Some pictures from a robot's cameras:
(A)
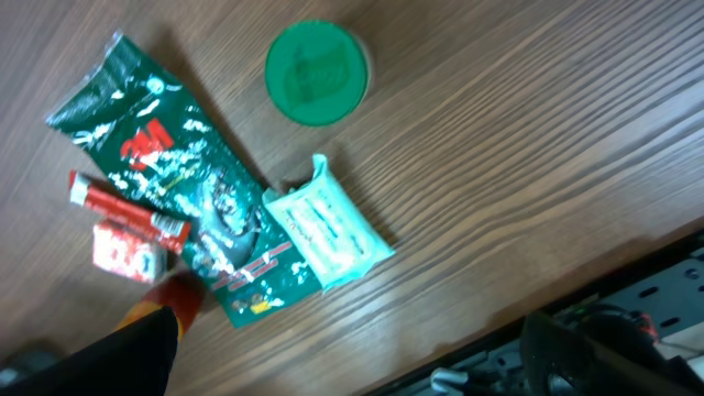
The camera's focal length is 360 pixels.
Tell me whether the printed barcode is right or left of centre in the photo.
Left.
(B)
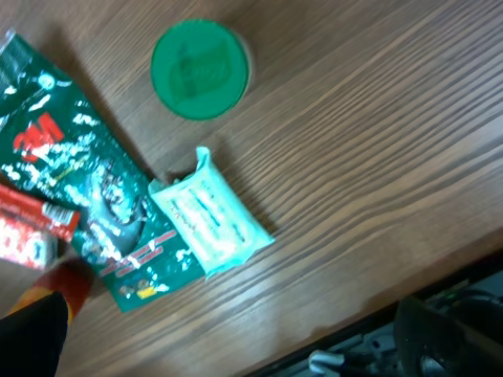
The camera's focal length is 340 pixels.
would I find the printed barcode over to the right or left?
Left.
